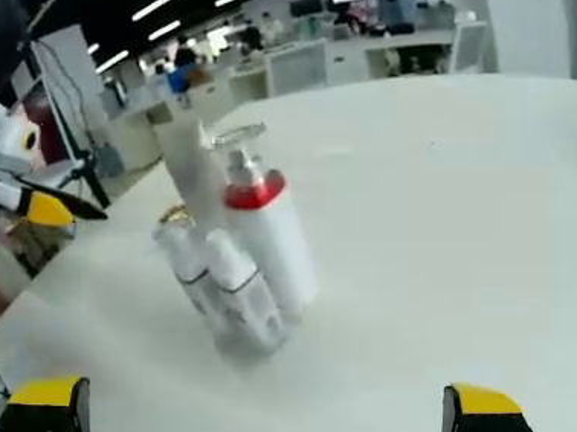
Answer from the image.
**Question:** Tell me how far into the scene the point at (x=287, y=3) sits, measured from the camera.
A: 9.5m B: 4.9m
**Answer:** B: 4.9m

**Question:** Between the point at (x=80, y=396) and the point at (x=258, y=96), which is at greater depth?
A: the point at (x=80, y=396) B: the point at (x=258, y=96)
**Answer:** B: the point at (x=258, y=96)

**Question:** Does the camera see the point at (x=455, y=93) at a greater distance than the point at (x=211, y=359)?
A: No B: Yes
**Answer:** B: Yes

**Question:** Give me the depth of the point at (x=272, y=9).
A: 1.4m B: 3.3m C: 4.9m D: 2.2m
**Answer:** C: 4.9m

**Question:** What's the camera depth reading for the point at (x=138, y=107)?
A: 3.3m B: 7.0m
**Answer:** A: 3.3m

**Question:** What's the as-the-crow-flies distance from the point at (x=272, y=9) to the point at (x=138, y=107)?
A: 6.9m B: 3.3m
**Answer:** B: 3.3m

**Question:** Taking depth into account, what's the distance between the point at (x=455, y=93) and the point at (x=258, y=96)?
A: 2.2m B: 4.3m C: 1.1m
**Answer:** A: 2.2m

